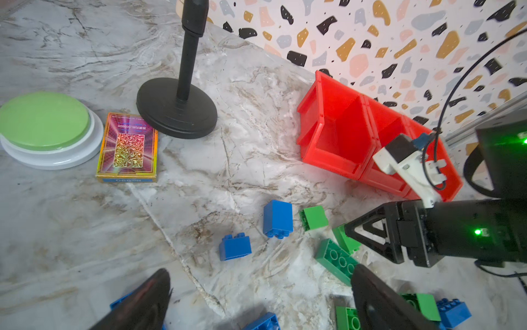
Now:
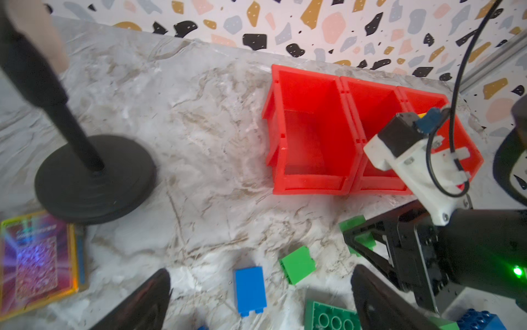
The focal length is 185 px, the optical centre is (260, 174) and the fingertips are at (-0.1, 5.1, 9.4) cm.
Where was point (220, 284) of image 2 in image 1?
[253, 213]
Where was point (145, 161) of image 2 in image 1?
[213, 108]
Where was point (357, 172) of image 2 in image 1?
[367, 163]
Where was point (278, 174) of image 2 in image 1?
[311, 144]
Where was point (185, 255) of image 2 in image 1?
[229, 184]
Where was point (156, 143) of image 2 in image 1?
[217, 102]
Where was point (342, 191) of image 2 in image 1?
[355, 175]
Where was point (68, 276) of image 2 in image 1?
[150, 163]
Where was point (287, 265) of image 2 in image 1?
[308, 214]
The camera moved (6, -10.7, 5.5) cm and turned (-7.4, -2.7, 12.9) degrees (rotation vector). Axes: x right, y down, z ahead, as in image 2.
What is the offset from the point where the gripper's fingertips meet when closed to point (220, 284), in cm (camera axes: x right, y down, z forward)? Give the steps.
Match in image 1: (253, 213)
Lens distortion: small
Corrected for the turn = (253, 213) rotated by (7.4, 2.7, -12.9) degrees = (268, 188)
Parallax in y = 188 − 284 = -96 px
Pixels from centre = 188 − 174 = 14 px
Depth = (focal length × move down − pixels from centre × move ahead) / parallax = (185 × (-10.7) − 14 × 5.5) / (-96) = (-1979.5 − 77) / (-96) = -2056.5 / (-96) = 21.4 cm
Right of the camera ≈ -4.6 cm
Down from the camera ≈ 11.8 cm
Offset = (right, down, depth) − fingertips = (-4.6, 11.8, 21.4) − (-0.1, 5.1, 9.4) = (-4.5, 6.7, 12.0) cm
Between the fingers? no
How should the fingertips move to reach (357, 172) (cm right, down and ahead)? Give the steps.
Match in image 1: (367, 163)
Lens distortion: small
Corrected for the turn = (367, 163) rotated by (7.4, 2.7, -12.9) degrees = (374, 112)
Parallax in y = 112 − 172 = -60 px
Pixels from centre = 112 − 174 = -62 px
Depth = (focal length × move down − pixels from centre × move ahead) / parallax = (185 × (-10.7) − (-62) × 5.5) / (-60) = (-1979.5 − (-341)) / (-60) = -1638.5 / (-60) = 27.3 cm
Right of the camera = (x − centre x) × depth / focal length = (357 − 260) × 27.3 / 185 = 14.3 cm
Down from the camera = (y − centre y) × depth / focal length = (172 − 174) × 27.3 / 185 = -0.3 cm
Offset = (right, down, depth) − fingertips = (14.3, -0.3, 27.3) − (-0.1, 5.1, 9.4) = (14.4, -5.4, 17.9) cm
Between the fingers? no
